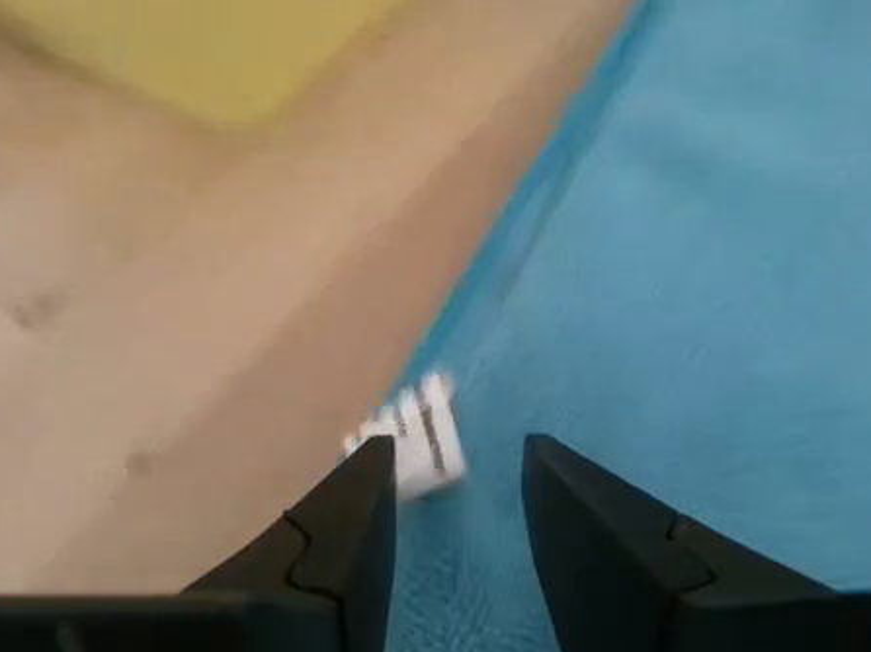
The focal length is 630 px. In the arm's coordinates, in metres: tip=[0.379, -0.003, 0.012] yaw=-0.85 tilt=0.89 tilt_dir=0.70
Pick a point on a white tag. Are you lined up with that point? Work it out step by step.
White tag: pixel (422, 434)
Spot straight below the gripper: (452, 503)
Gap right in the image: about -0.006 m
Gap up in the image: about 0.014 m
Image right, in the arm's axes = (cos(yaw), sin(yaw)) = (cos(-0.85), sin(-0.85)) = (0.660, -0.751)
Image up, in the arm's axes = (-sin(yaw), cos(yaw)) = (0.751, 0.660)
Move = gap right * image right + gap up * image up = -0.006 * (0.660, -0.751) + 0.014 * (0.751, 0.660) = (0.007, 0.014) m
Goal = tip + move = (0.379, -0.003) + (0.007, 0.014) = (0.386, 0.011) m
Distance to move = sqrt(0.007^2 + 0.014^2) = 0.016 m
Lined up (within 0.02 m)? 0.016 < 0.02, so yes
